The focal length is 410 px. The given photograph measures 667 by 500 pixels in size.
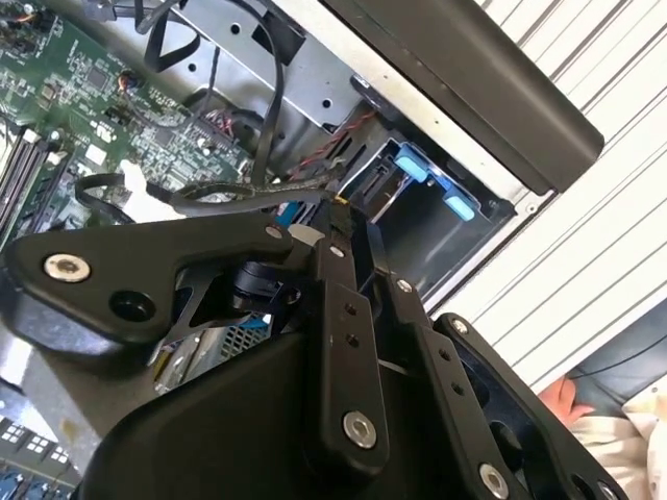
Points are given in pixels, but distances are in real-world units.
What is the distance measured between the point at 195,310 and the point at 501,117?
14.1 cm

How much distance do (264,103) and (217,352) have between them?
18.7 centimetres

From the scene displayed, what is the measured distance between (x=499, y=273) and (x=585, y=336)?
0.135 m

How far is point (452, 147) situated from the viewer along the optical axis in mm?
173

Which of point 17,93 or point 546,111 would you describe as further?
point 17,93

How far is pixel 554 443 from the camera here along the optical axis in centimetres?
8.7

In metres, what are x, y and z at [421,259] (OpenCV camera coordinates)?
(0.053, 0.006, 0.248)

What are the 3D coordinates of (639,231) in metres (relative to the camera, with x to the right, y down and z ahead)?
(0.287, -0.017, 0.382)

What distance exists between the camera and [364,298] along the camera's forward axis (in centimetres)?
9.9

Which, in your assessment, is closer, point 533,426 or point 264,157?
point 533,426

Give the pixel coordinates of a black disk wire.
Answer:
(245,194)

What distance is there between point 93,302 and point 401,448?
57 millimetres

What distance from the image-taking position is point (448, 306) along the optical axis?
416 millimetres

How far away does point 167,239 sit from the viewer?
3.37 inches

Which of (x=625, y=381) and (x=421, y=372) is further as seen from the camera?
(x=625, y=381)

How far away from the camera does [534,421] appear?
0.091 m

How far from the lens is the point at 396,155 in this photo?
197 mm

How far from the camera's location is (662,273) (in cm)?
40.4
